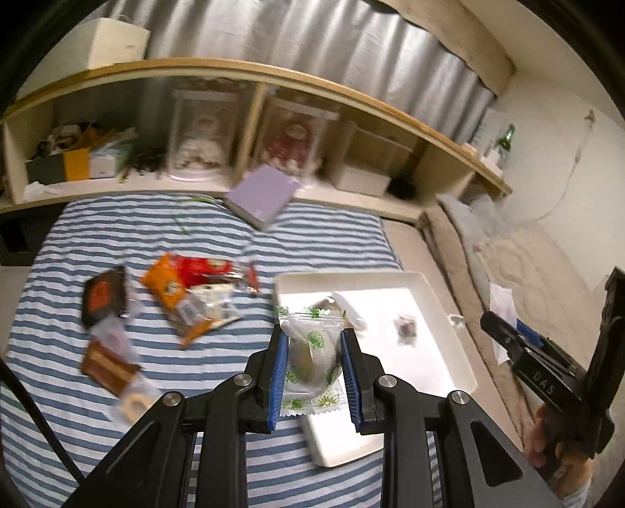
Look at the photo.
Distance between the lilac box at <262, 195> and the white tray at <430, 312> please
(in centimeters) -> 41.8 cm
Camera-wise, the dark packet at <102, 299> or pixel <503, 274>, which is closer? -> the dark packet at <102, 299>
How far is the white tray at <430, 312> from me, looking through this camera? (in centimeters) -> 46.9 cm
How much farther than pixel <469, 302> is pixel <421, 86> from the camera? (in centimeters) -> 10.5 cm
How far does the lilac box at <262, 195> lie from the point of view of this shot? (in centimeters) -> 47.9 cm
